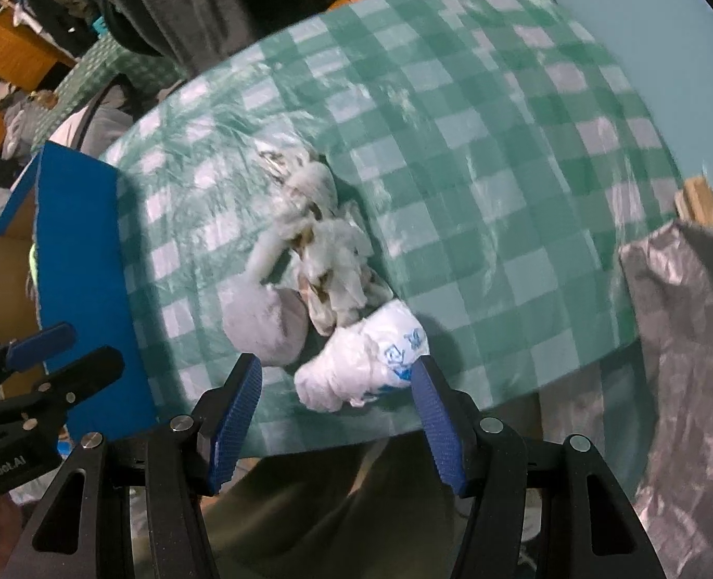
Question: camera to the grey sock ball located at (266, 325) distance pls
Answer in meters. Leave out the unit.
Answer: 0.193

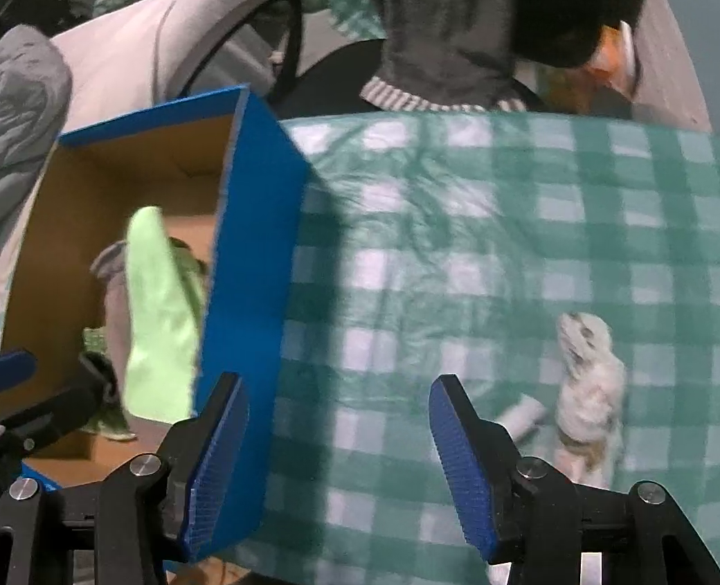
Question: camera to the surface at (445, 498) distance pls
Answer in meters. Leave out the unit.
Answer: 0.267

